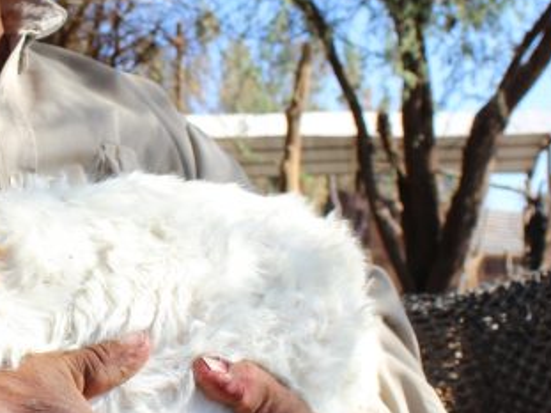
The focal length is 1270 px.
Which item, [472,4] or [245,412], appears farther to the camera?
[472,4]

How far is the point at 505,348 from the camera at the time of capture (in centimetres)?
380

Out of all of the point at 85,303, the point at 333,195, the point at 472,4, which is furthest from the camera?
the point at 333,195

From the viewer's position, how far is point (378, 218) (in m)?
12.2

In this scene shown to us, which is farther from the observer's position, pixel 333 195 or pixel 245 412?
pixel 333 195

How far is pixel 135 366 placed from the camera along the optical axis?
2045 millimetres

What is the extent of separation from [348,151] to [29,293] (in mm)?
14600

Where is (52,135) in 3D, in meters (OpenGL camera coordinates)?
(-0.46, 0.15, -2.59)

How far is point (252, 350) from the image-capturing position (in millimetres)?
2171

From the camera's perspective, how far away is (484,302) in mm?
3893

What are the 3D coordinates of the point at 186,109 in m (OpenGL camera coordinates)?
(-0.85, 0.94, -12.26)

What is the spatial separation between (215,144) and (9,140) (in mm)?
571

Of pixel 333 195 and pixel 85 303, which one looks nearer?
pixel 85 303

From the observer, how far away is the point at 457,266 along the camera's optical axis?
1161 centimetres

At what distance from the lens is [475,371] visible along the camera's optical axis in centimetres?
385

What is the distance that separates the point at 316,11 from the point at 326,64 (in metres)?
2.28

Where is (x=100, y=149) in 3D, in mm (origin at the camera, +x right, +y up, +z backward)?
(-361, 117, -2623)

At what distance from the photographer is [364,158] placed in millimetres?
12056

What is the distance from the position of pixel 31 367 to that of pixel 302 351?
20.3 inches

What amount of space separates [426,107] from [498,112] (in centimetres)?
59

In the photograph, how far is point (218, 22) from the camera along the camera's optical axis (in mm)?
10844

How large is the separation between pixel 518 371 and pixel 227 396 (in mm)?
1847

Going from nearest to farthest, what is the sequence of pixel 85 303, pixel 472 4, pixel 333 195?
pixel 85 303 → pixel 472 4 → pixel 333 195
